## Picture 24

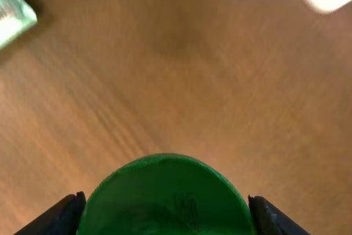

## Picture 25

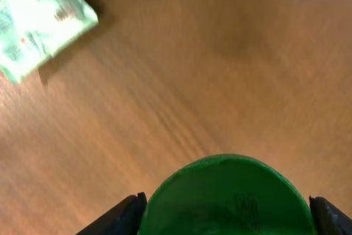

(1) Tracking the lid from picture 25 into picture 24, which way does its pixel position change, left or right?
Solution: left
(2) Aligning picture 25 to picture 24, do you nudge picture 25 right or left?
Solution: left
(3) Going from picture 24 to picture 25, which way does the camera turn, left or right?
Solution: left
